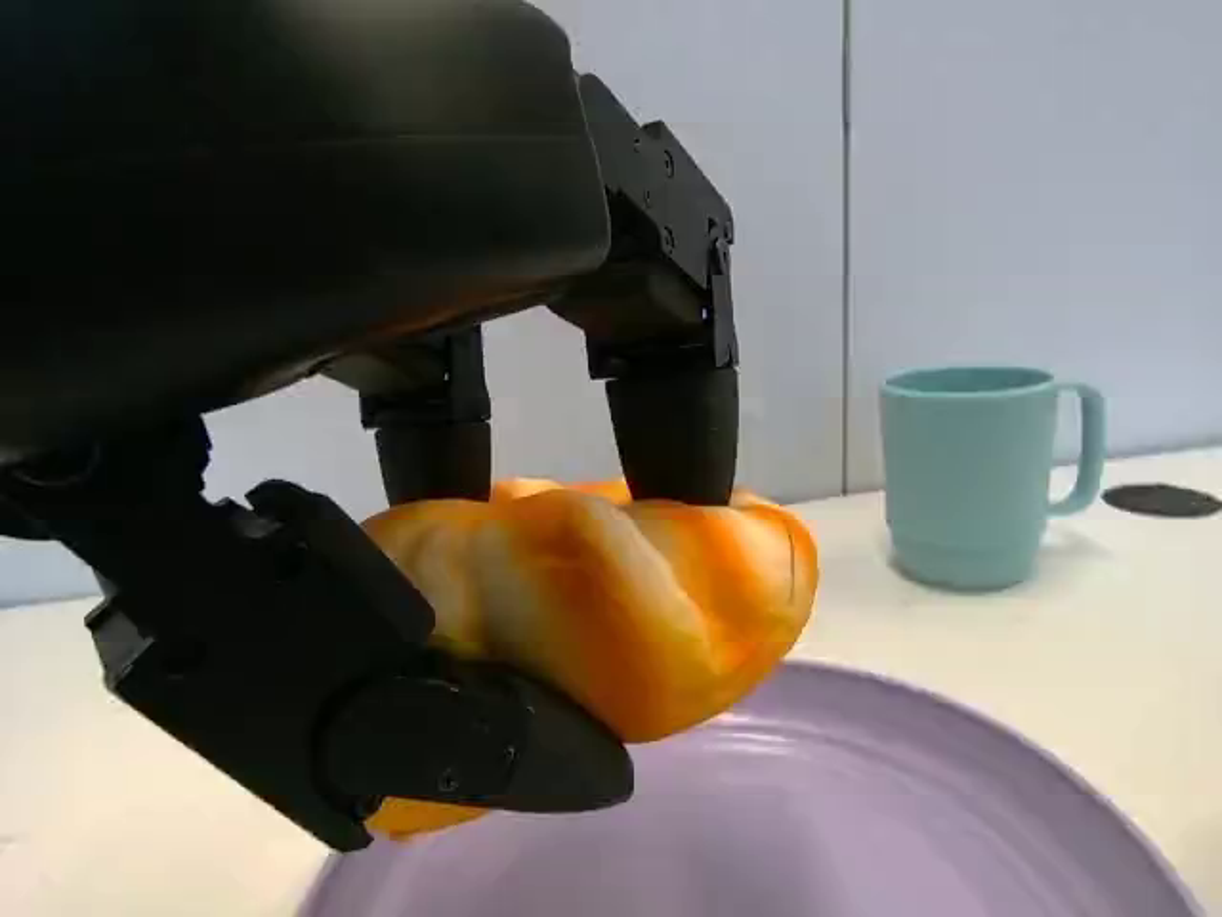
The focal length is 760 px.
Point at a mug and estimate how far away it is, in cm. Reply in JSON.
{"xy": [969, 430], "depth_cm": 31.0}
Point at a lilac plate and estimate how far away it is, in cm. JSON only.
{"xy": [846, 793], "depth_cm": 21.9}
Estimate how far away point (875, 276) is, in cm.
43.0
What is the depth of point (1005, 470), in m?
0.313
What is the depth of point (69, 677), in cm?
33.7
